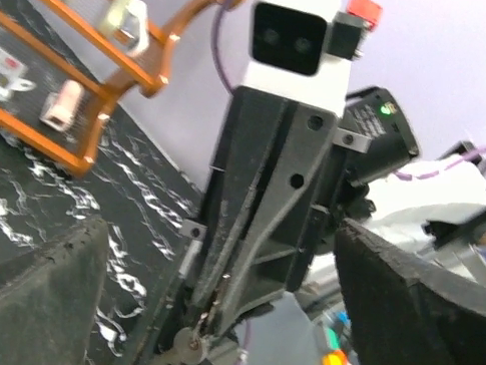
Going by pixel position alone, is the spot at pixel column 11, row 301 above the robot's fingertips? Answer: No
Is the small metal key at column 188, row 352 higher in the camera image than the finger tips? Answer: No
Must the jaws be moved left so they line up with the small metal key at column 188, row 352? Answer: Yes
